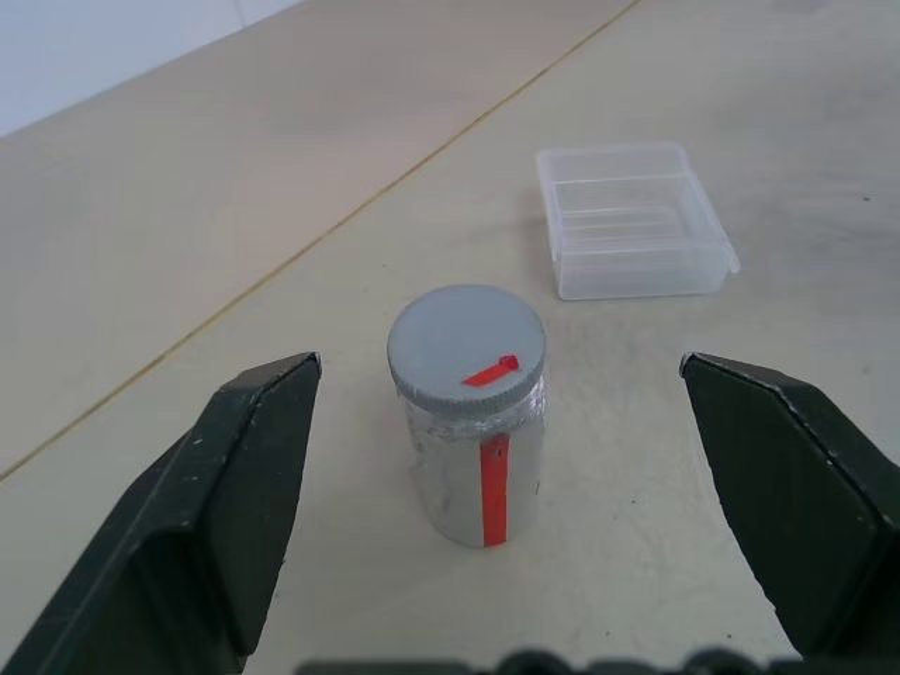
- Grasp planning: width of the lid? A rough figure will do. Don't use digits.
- forty-five millimetres
